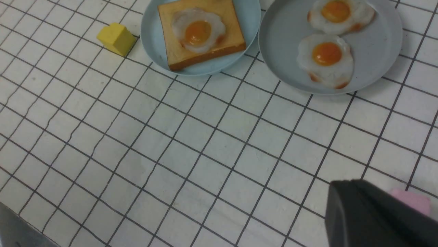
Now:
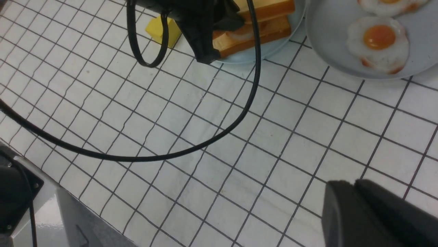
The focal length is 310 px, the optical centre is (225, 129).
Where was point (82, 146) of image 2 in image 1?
[25, 157]
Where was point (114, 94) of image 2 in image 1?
[61, 103]
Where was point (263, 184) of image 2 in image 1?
[216, 196]
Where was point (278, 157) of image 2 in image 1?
[232, 169]
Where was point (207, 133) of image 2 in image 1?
[160, 145]
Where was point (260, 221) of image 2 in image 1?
[213, 233]
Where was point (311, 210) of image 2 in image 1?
[262, 221]
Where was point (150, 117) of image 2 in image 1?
[99, 127]
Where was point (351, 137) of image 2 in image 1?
[300, 148]
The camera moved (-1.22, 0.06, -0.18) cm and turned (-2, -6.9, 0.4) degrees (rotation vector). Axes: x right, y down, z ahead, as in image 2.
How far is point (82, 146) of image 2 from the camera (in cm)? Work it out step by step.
In image 1: (25, 157)
Lens distortion: small
Without the rotation = (25, 157) rotated by (2, 6.9, -0.4) degrees = (75, 146)
Shift in x = 75 - 82 = -7 px, too small to triangulate
Depth by eye ≈ 50.5 cm
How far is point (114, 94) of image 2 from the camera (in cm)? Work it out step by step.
In image 1: (61, 103)
Lens distortion: small
Without the rotation = (61, 103) rotated by (2, 6.9, -0.4) degrees = (105, 95)
Shift in x = 105 - 114 = -9 px, too small to triangulate
Depth by eye ≈ 51.8 cm
